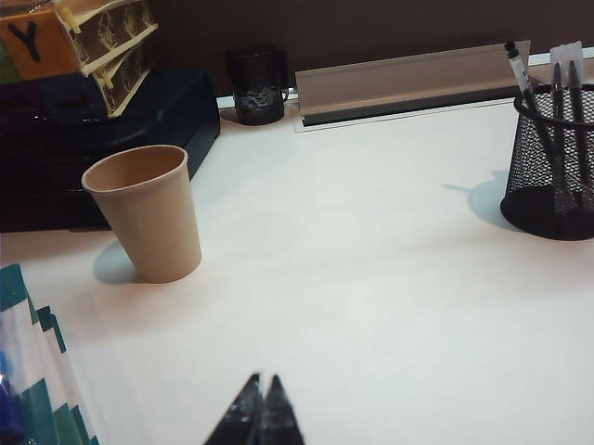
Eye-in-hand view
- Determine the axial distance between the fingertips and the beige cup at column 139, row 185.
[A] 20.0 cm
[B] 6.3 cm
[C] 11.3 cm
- [A]
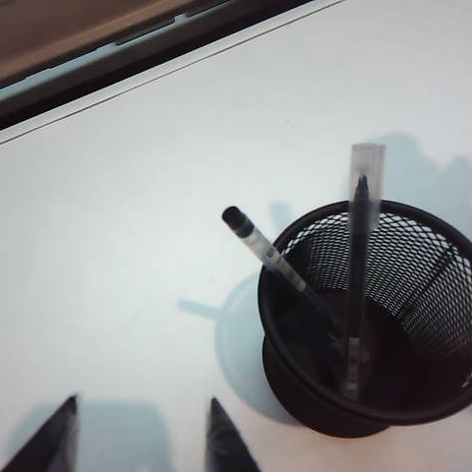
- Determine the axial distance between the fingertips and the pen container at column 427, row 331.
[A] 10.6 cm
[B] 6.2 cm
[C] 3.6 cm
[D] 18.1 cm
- [A]
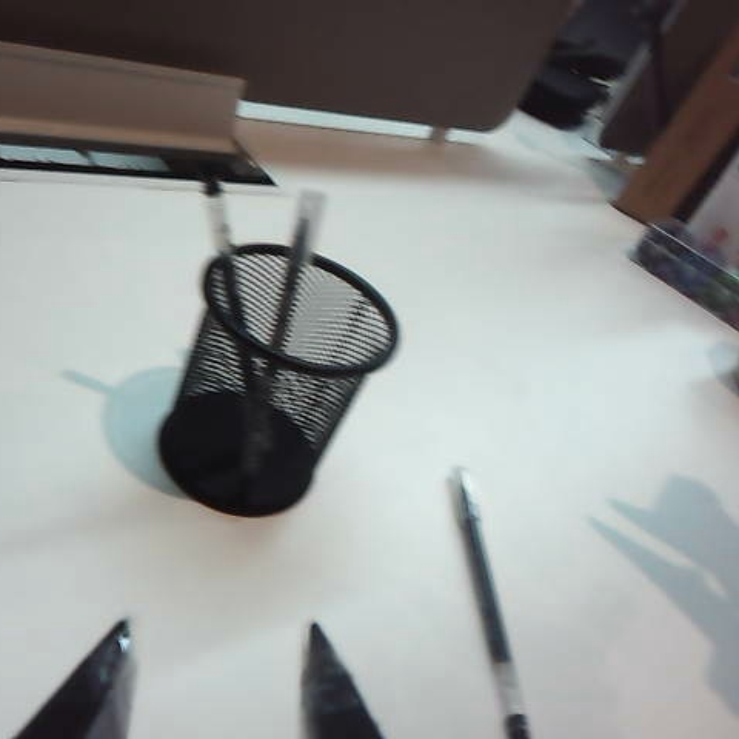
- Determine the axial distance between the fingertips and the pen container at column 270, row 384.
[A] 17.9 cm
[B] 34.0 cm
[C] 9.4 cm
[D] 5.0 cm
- [A]
